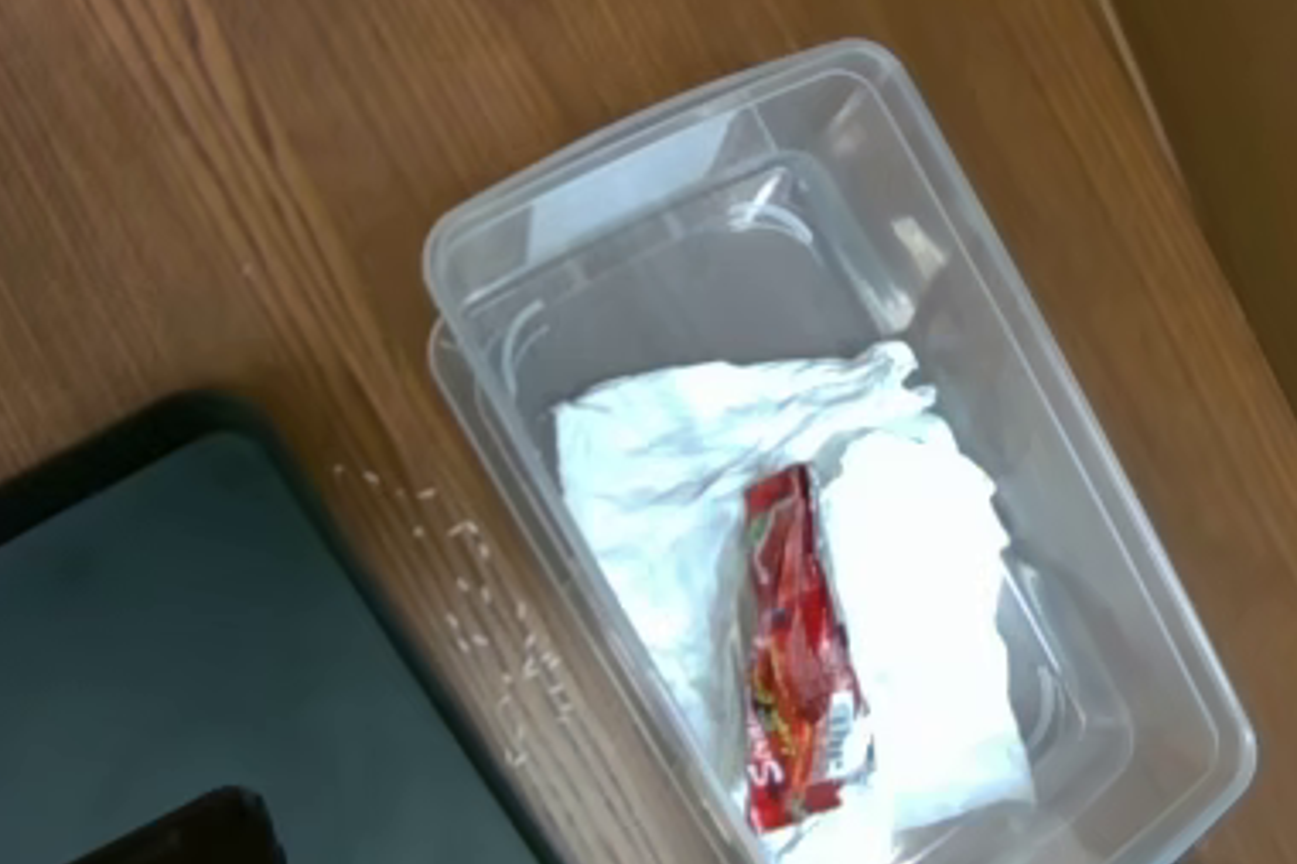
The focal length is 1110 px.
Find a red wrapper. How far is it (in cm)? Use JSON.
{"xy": [807, 753], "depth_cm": 41.0}
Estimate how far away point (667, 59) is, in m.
0.476
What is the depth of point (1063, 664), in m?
0.500
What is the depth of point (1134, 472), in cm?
53.5
